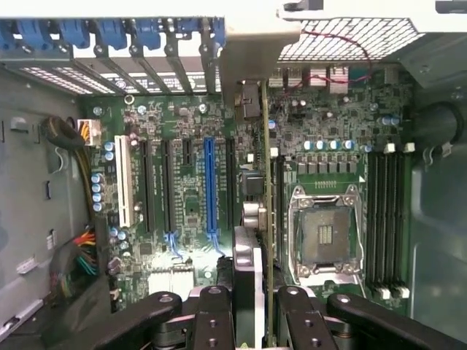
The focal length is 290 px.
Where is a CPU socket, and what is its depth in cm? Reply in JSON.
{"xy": [325, 237], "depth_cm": 29.4}
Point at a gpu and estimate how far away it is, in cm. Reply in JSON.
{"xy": [252, 247], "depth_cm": 12.3}
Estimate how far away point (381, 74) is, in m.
0.273
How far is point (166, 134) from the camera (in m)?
0.279
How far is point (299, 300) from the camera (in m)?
0.099
